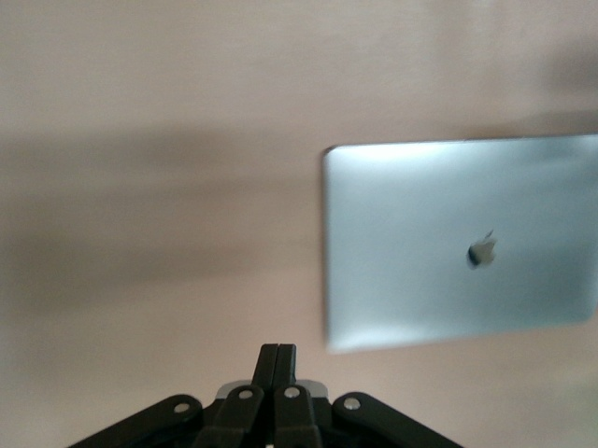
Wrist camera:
- laptop pixel: column 458, row 243
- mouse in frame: No.
